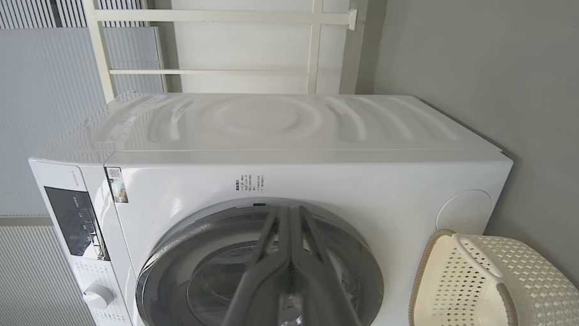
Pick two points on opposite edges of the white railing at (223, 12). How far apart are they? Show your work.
Physical size: about 77.8 cm
Endpoints: (86, 17), (322, 9)
Size in the image = sqrt((322 - 86)^2 + (17 - 9)^2) = 236 px
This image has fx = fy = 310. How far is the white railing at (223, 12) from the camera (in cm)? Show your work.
Depth = focal length * physical size / size in the image = 310 * 77.8 / 236 = 102.2 cm
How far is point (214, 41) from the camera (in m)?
1.118
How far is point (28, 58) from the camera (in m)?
1.142
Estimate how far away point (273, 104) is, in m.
0.694
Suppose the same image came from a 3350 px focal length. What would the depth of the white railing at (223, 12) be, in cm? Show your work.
Depth = focal length * physical size / size in the image = 3350 * 77.8 / 236 = 1104.4 cm
